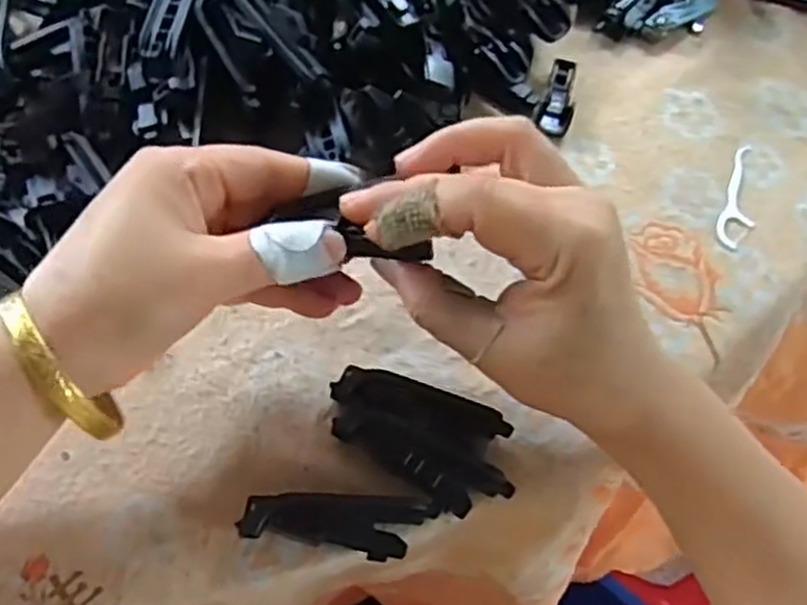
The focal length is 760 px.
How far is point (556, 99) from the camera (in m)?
0.402
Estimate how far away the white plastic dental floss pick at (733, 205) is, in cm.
39.0
